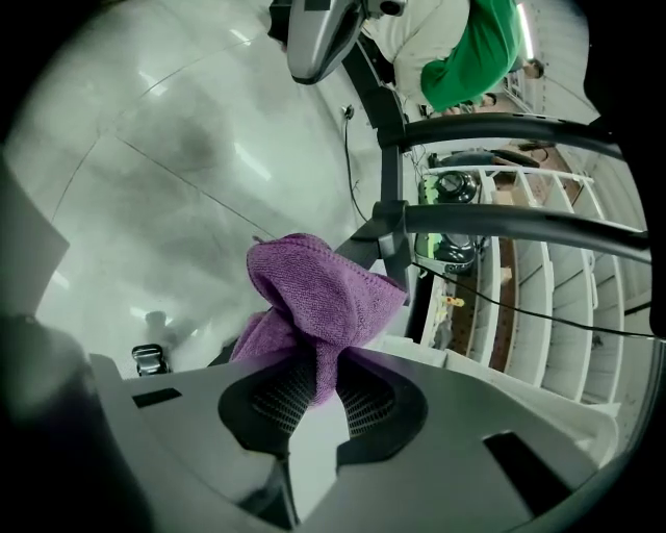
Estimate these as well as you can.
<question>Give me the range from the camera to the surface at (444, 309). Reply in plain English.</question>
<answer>Depth: 1.047 m.</answer>
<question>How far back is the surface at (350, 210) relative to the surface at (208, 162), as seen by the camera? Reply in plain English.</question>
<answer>0.221 m, approximately.</answer>
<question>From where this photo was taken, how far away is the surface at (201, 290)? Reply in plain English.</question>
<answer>Approximately 0.157 m.</answer>
